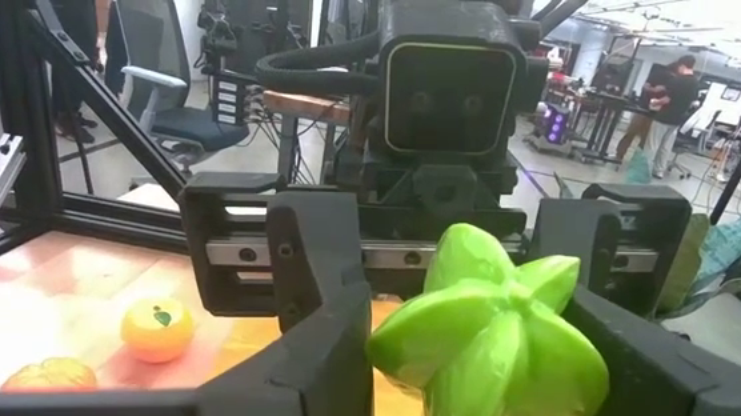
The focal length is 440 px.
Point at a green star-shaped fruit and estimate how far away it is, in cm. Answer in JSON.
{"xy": [476, 347], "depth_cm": 8.1}
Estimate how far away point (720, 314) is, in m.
2.619
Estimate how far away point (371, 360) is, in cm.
9.4
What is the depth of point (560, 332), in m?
0.078
